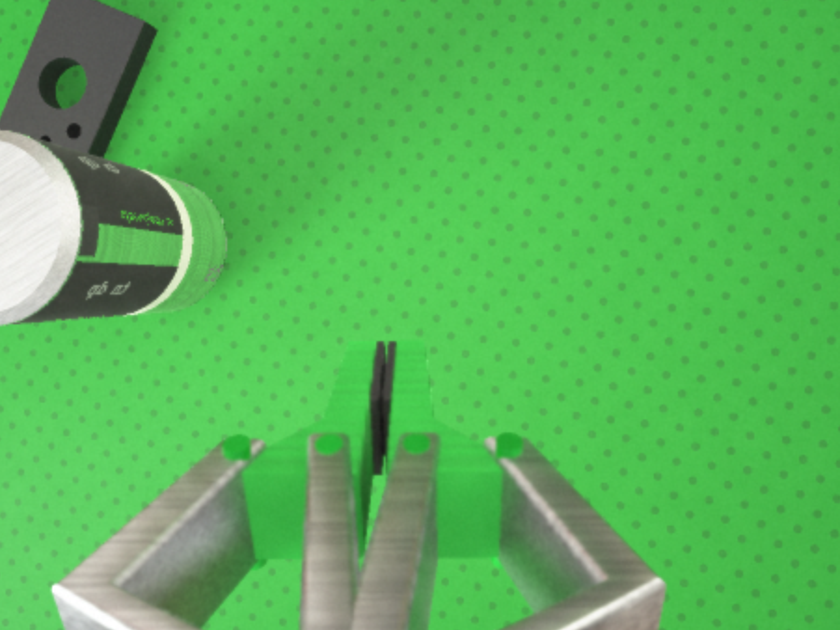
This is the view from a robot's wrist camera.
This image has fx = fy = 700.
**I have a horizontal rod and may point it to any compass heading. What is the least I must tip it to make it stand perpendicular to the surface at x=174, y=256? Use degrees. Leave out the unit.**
0

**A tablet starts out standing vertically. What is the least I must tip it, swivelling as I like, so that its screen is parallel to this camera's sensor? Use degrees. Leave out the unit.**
81

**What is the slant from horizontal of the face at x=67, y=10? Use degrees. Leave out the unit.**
0

